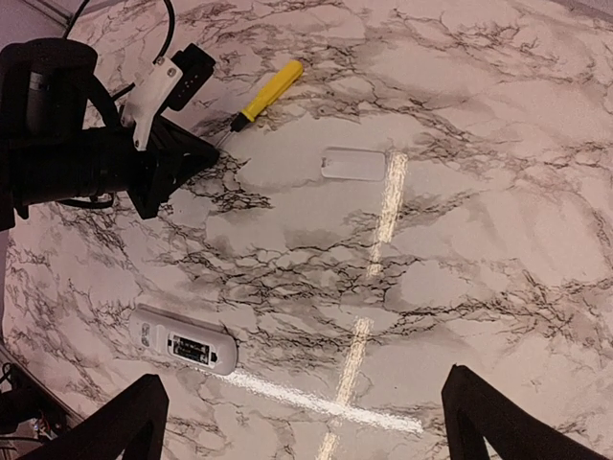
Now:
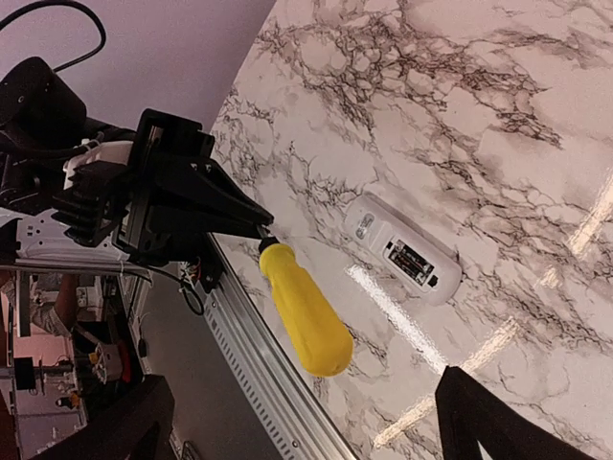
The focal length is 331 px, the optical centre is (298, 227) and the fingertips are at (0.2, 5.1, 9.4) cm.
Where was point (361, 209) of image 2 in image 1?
[137, 321]
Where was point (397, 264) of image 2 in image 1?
[181, 355]
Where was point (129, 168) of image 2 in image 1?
out of view
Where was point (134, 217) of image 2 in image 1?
out of view
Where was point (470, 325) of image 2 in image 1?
[263, 376]
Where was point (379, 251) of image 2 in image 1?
[164, 350]
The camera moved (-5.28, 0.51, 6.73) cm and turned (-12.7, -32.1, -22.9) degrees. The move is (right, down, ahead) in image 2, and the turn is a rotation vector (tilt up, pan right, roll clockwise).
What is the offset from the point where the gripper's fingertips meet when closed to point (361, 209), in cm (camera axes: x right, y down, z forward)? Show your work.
Match in image 1: (137, 321)
Lens distortion: too large to triangulate
Depth by eye ≈ 33.5 cm
Right of the camera = (x − centre x) × depth ÷ focal length = (361 − 298) × 33.5 ÷ 331 = 6.4 cm
Down from the camera = (y − centre y) × depth ÷ focal length = (209 − 227) × 33.5 ÷ 331 = -1.8 cm
From the fingertips = (right, down, depth) − fingertips = (6.4, -1.8, 33.5) − (0.2, 5.1, 9.4) = (6.2, -6.9, 24.1) cm
If I closed now, would that point be between the fingertips? no
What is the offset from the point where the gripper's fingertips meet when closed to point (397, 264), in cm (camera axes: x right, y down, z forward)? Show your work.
Match in image 1: (181, 355)
Lens distortion: too large to triangulate
Depth by eye ≈ 30.1 cm
Right of the camera ≈ 9.2 cm
Down from the camera ≈ 3.4 cm
From the fingertips = (right, down, depth) − fingertips = (9.2, 3.4, 30.1) − (0.2, 5.1, 9.4) = (9.0, -1.7, 20.7) cm
If I closed now, would that point be between the fingertips? no
